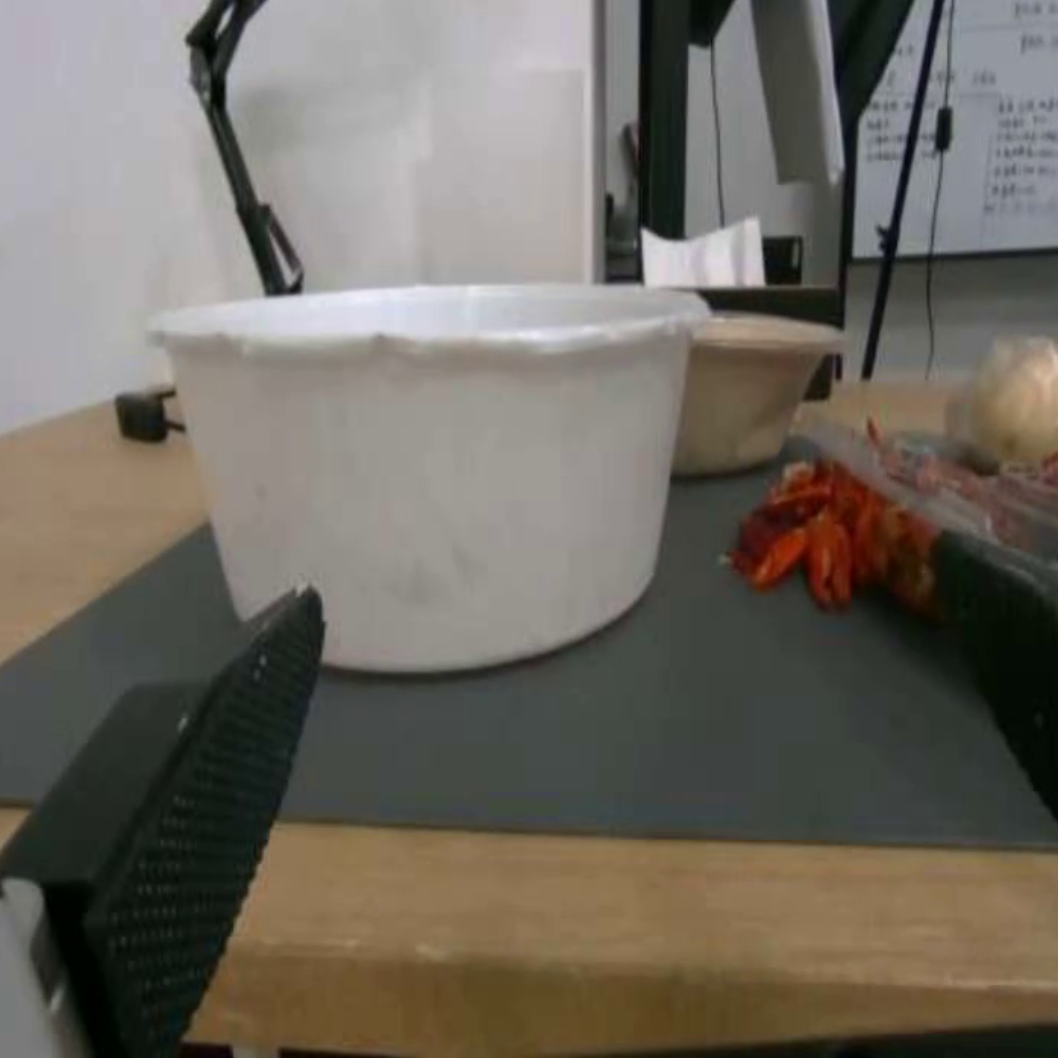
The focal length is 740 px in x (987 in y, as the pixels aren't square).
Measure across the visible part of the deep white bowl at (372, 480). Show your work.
True size ~ 16.9 cm
Edges: (206, 485), (668, 473)
Apparent size = sqrt((668 - 206)**2 + (485 - 473)**2) = 462 px
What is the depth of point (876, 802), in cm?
19.8
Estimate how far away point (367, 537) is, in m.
0.236
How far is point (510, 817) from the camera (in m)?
0.196
